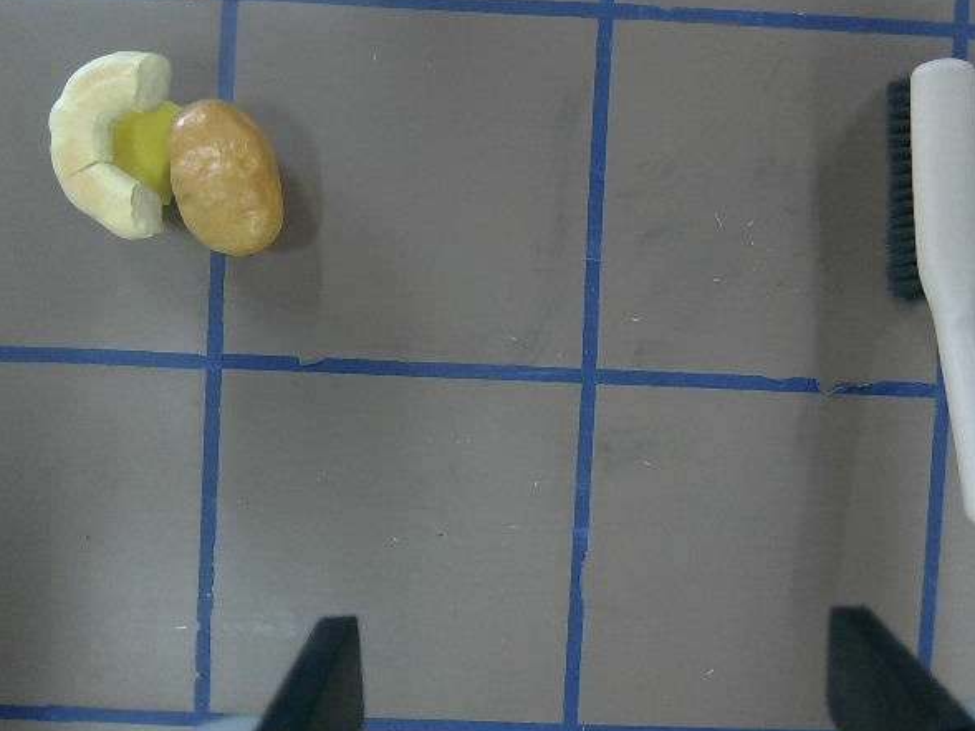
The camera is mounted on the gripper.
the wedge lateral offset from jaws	left by 0.264 m
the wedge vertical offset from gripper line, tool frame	up by 0.138 m
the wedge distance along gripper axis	0.297 m
